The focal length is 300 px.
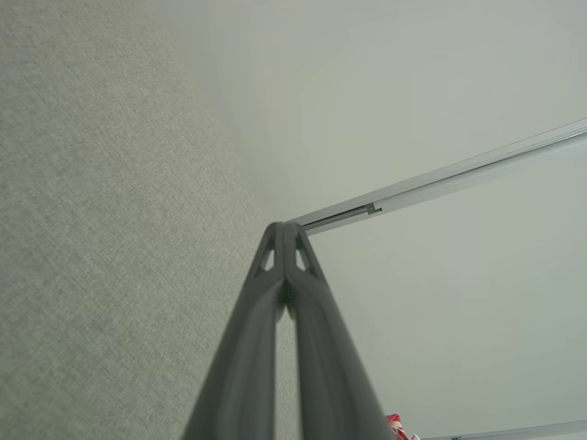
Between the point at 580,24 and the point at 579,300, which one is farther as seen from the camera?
the point at 579,300

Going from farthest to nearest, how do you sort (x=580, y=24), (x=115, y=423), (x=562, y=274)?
1. (x=562, y=274)
2. (x=580, y=24)
3. (x=115, y=423)

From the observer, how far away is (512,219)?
2.311 ft

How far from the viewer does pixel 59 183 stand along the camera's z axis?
162mm

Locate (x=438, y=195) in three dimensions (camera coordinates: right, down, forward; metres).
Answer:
(0.344, -0.060, 0.709)

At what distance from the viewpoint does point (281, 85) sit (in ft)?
2.089

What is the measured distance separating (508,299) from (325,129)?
26.73 inches

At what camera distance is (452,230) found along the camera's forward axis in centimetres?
74.0

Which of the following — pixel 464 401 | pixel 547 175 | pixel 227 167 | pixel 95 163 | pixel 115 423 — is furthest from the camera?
pixel 464 401

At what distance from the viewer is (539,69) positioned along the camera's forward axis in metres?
0.552

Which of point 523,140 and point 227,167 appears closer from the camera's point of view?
point 227,167

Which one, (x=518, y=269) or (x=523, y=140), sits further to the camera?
(x=518, y=269)

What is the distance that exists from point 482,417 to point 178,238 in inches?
51.67

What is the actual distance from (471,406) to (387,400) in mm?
283

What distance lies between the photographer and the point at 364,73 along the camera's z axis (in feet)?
1.977

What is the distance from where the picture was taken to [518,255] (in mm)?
744

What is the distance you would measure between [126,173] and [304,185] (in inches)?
21.83

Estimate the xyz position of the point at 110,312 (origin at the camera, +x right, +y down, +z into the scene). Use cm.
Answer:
(-10.3, 5.2, 16.8)

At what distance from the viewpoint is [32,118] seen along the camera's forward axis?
15.8cm

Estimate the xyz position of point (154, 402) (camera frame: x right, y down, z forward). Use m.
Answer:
(-0.082, 0.107, 0.176)

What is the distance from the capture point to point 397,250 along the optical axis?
79.1 cm

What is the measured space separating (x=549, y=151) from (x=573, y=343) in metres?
0.609

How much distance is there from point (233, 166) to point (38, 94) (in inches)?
8.64
